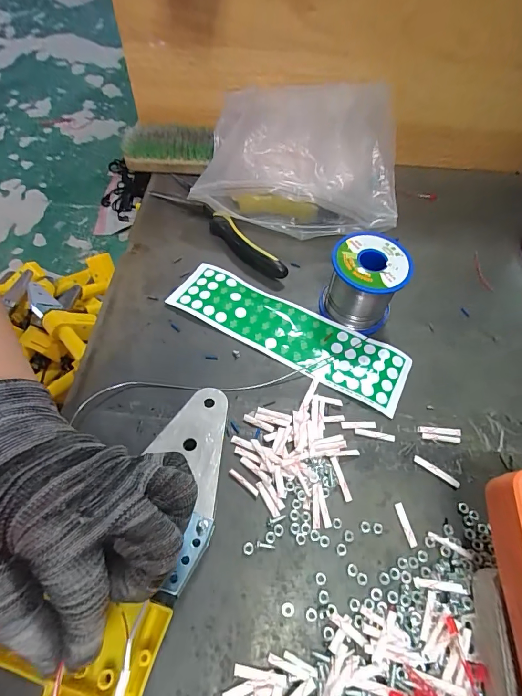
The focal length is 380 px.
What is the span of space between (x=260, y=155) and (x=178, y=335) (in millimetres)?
193

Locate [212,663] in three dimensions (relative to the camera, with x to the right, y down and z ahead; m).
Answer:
(-0.028, 0.185, 0.222)

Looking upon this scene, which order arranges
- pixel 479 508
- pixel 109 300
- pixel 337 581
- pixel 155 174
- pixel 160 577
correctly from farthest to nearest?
pixel 155 174 > pixel 109 300 > pixel 479 508 > pixel 337 581 > pixel 160 577

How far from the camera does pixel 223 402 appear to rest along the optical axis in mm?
296

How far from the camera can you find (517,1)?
0.34m

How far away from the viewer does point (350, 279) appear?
0.30m

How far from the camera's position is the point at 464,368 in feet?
1.12

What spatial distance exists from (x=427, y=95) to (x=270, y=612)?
514 millimetres

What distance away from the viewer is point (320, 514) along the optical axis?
26.4 cm

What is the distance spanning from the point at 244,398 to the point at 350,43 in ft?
1.21

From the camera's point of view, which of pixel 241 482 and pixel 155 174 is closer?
pixel 241 482

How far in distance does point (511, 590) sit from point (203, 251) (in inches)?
14.06

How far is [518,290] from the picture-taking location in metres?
0.40

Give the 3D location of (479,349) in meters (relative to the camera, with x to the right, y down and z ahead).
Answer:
(0.203, 0.001, 0.353)

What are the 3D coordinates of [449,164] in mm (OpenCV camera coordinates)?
(246, -239, 495)

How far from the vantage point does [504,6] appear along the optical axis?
345 millimetres

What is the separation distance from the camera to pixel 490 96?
422 mm

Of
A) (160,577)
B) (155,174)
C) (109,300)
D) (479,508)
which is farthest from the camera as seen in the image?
(155,174)

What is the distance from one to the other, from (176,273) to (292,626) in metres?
0.30

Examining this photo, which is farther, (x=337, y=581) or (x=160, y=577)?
(x=337, y=581)

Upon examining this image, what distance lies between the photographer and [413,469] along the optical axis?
0.940 ft

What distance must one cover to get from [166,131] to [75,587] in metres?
0.45

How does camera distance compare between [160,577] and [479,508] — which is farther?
[479,508]
